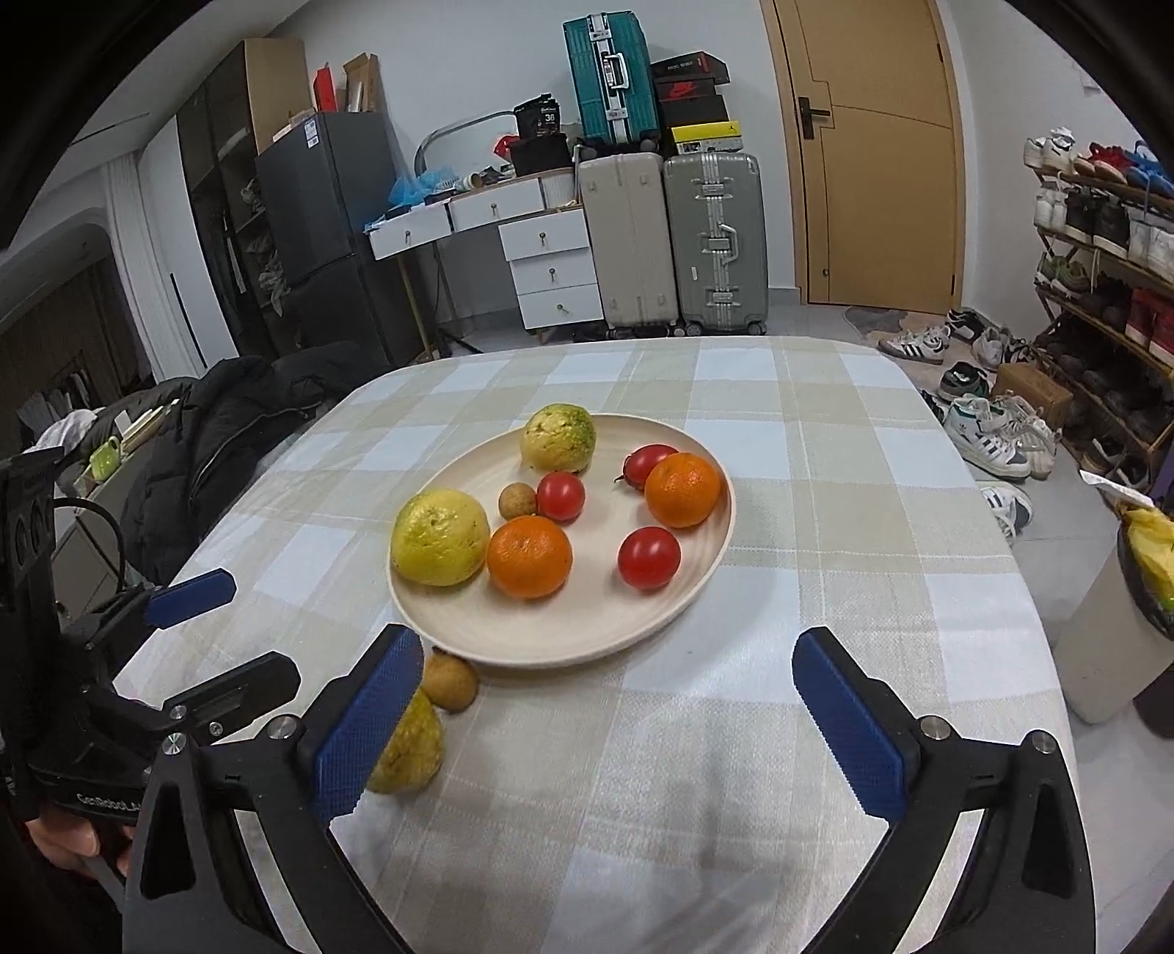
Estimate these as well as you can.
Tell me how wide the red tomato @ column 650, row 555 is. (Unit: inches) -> 1.1 in
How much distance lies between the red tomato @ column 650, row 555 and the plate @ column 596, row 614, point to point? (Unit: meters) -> 0.041 m
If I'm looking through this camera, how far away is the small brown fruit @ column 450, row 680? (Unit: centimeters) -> 17.5 cm
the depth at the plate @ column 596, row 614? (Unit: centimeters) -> 21.5 cm
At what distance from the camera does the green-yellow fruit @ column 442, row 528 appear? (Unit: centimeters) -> 21.3 cm
